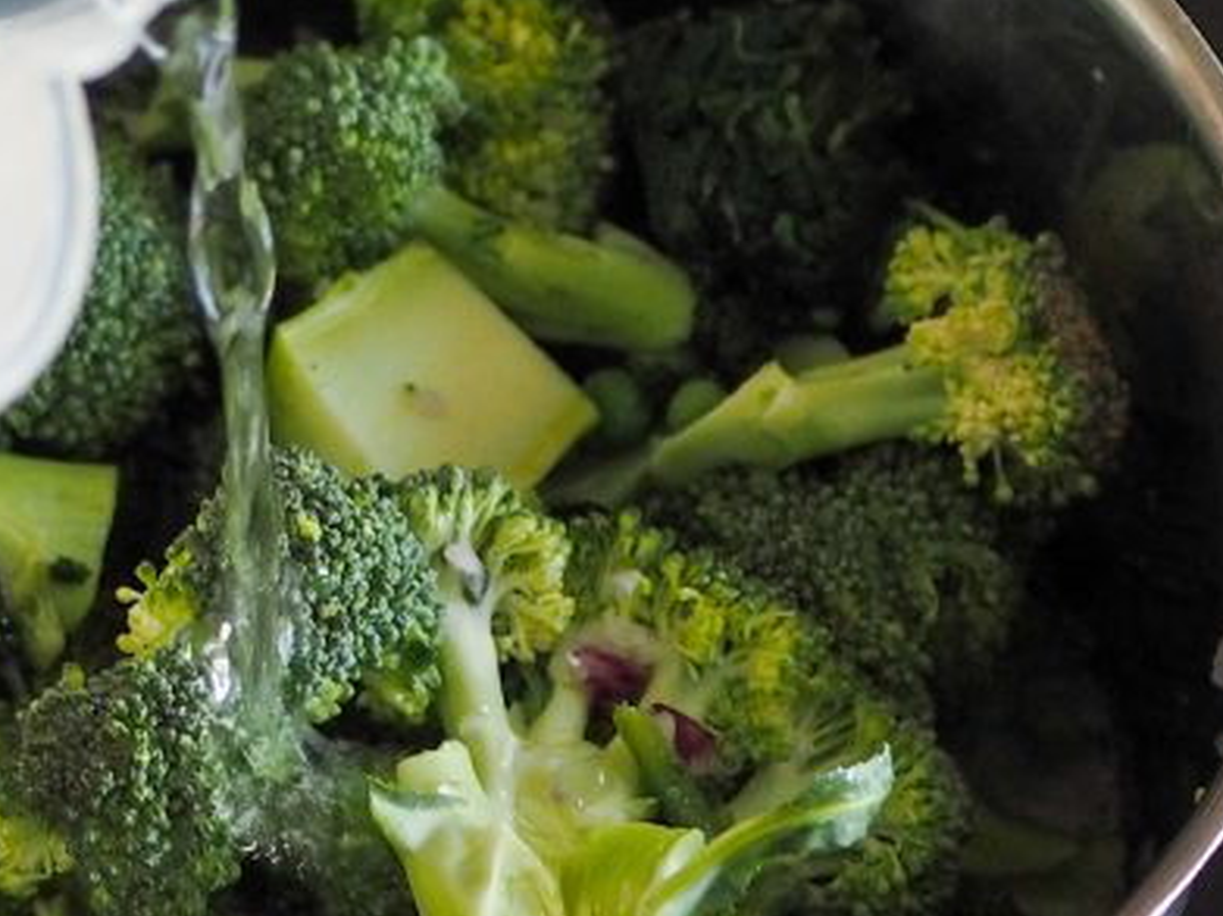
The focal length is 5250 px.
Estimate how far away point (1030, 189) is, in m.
0.629
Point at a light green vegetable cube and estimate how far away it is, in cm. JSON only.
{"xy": [420, 376], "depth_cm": 62.4}
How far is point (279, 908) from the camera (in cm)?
57.8
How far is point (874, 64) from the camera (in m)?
0.632
